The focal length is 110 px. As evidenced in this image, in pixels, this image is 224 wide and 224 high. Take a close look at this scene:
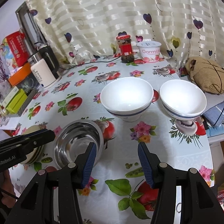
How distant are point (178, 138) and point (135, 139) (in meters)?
0.096

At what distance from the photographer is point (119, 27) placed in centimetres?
41.7

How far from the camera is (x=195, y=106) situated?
0.195m

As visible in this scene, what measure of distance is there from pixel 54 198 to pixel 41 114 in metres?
0.341

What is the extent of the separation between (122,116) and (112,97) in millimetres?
70

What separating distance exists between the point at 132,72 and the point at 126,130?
258mm

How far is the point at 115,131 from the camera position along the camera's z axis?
244 mm

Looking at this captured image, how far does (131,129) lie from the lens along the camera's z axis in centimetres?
23.5

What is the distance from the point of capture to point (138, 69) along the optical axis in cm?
40.8

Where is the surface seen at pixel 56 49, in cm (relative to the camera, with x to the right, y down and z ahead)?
(-33.8, -37.6, 49.3)

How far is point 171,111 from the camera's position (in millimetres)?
178

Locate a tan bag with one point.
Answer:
(207, 77)

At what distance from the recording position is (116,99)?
0.252 metres

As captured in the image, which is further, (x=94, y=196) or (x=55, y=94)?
(x=55, y=94)

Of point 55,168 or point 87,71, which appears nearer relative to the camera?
point 55,168

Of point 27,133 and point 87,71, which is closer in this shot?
point 27,133

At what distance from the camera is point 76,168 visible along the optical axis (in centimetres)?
7.3

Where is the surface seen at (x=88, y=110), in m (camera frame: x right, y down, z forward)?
(-0.072, -0.004, 0.314)
